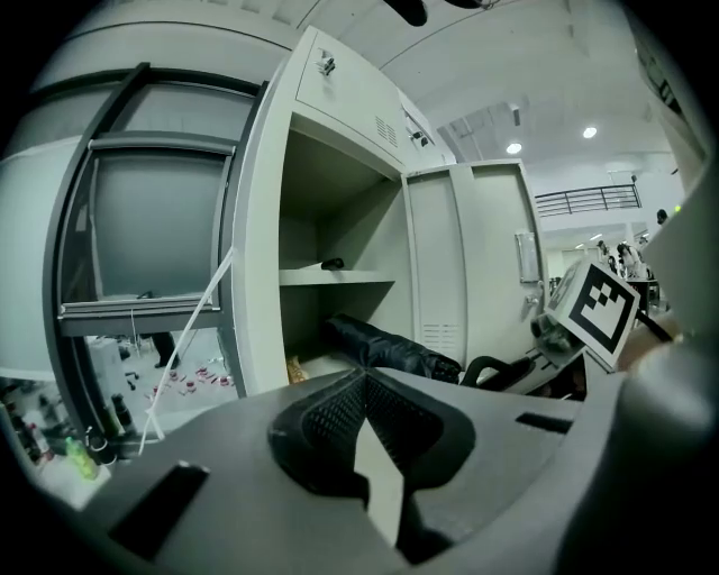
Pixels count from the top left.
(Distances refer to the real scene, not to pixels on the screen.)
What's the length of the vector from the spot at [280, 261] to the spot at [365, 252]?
301 mm

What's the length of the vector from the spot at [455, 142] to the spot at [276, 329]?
5615 mm

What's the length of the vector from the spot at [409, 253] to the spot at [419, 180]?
160 mm

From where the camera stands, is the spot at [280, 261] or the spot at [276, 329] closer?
the spot at [276, 329]

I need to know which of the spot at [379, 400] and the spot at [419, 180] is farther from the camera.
the spot at [419, 180]

